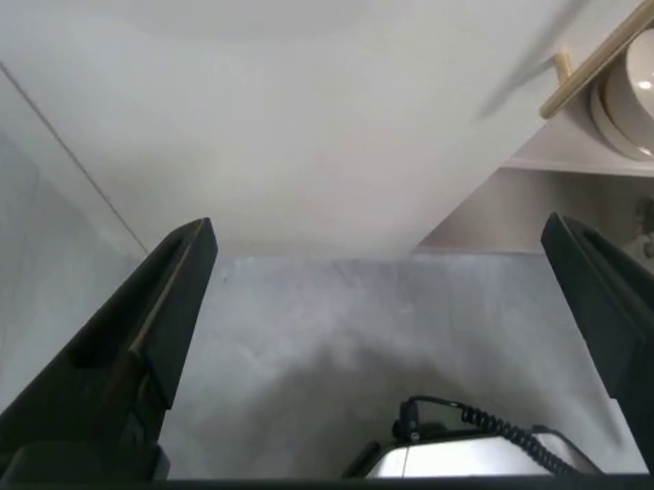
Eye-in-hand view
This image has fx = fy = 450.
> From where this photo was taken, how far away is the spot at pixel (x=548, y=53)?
About 0.267 metres.
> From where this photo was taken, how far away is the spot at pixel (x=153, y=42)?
About 0.246 metres.
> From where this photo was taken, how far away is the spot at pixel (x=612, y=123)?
About 0.494 metres.
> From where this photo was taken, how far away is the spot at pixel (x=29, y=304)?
About 0.402 metres.
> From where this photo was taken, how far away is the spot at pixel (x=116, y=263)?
About 0.634 metres.
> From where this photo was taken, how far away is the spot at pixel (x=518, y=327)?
About 0.856 metres.
